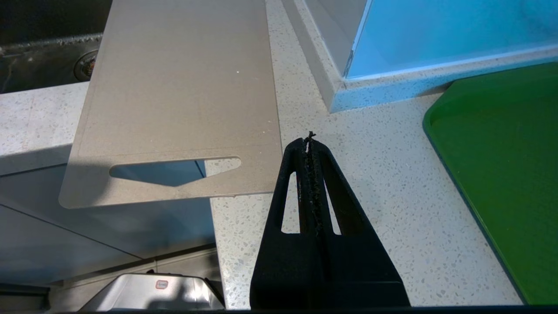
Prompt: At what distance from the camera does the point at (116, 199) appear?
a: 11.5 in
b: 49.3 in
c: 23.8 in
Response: a: 11.5 in

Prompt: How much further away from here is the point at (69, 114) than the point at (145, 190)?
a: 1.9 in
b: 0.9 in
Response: a: 1.9 in

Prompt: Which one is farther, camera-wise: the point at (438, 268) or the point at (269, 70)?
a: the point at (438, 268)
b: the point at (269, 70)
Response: b: the point at (269, 70)

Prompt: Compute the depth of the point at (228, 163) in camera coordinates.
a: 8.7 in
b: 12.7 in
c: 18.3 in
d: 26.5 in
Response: b: 12.7 in

